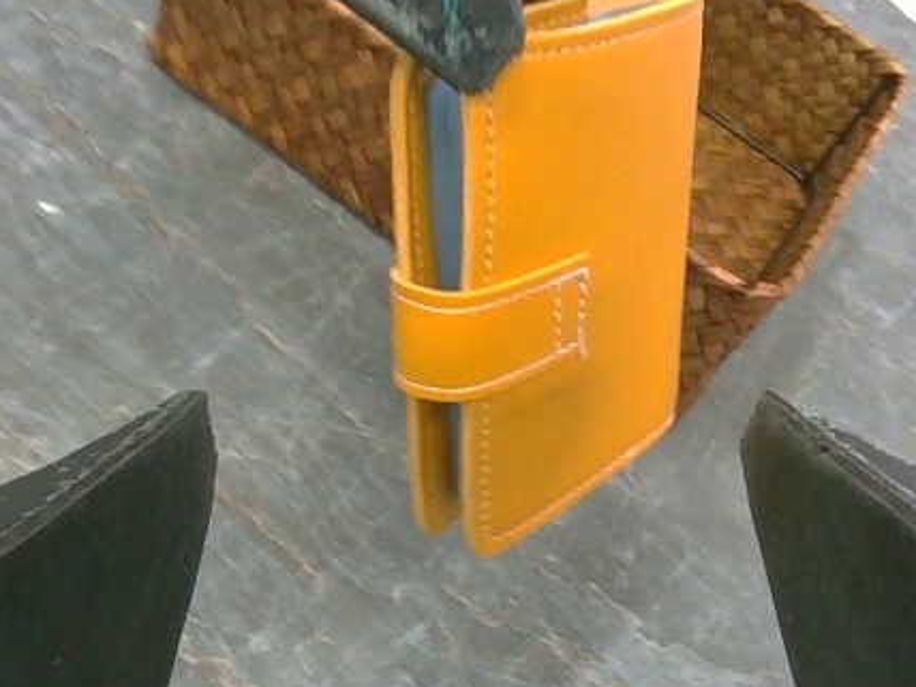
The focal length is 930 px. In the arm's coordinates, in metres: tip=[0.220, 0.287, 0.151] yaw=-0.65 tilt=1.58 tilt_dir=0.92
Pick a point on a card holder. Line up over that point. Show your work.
Card holder: pixel (570, 281)
Where the gripper would land: (334, 679)
Gap right in the picture ≈ 0.017 m
Gap up in the picture ≈ 0.029 m
Picture right, in the arm's axes = (cos(yaw), sin(yaw)) = (cos(-0.65), sin(-0.65)) = (0.796, -0.605)
Picture up, in the arm's axes = (-sin(yaw), cos(yaw)) = (0.605, 0.796)
Move = gap right × picture right + gap up × picture up = 0.017 × (0.796, -0.605) + 0.029 × (0.605, 0.796) = (0.031, 0.013) m
Target = tip + move = (0.220, 0.287) + (0.031, 0.013) = (0.251, 0.300) m
Distance to move = √(0.031² + 0.013²) = 0.034 m
Already lined up (within 0.02 m)? 0.034 ≥ 0.02, so no
